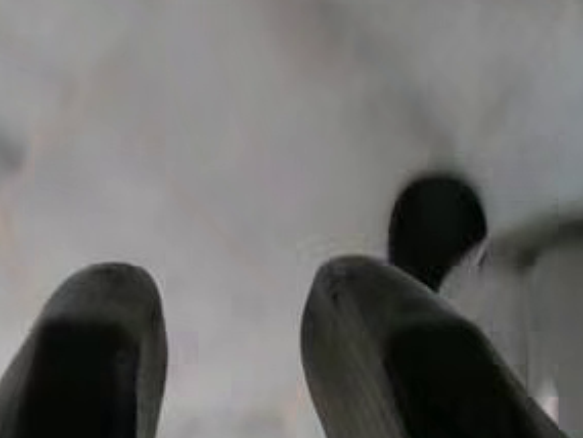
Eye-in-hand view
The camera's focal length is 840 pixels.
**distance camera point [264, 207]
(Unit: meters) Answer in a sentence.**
Point [264, 207] is at a depth of 0.649 meters.

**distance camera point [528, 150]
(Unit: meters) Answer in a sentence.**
Point [528, 150] is at a depth of 0.634 meters.

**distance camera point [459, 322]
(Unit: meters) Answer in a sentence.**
Point [459, 322] is at a depth of 0.081 meters.

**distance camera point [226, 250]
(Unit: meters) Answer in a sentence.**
Point [226, 250] is at a depth of 0.652 meters.

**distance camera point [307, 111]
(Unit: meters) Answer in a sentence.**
Point [307, 111] is at a depth of 0.643 meters.

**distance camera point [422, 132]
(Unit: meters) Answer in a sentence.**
Point [422, 132] is at a depth of 0.639 meters.

